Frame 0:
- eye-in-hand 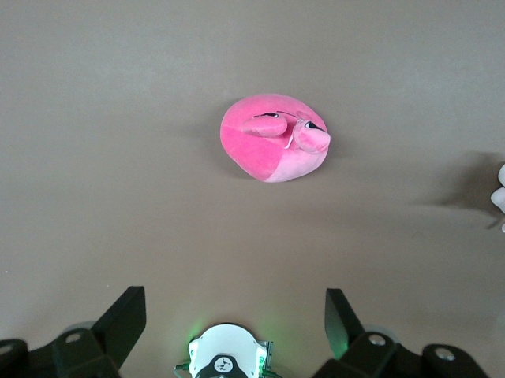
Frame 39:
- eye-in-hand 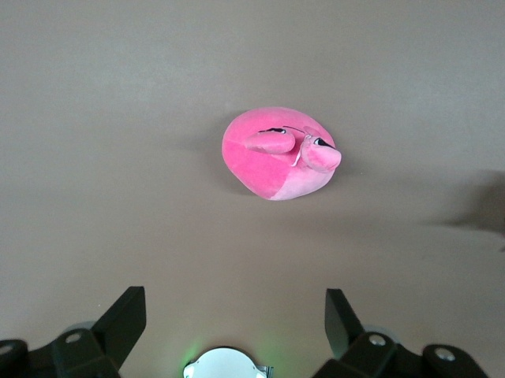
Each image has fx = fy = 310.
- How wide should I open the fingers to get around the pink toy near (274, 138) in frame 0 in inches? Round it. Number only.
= 7
